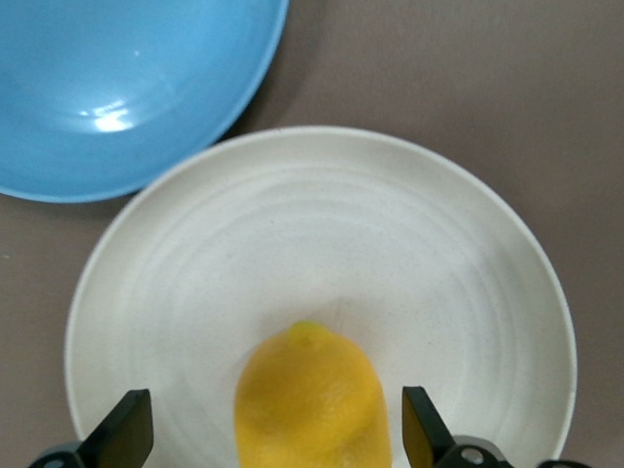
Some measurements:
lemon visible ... Yes.
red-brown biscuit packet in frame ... No.
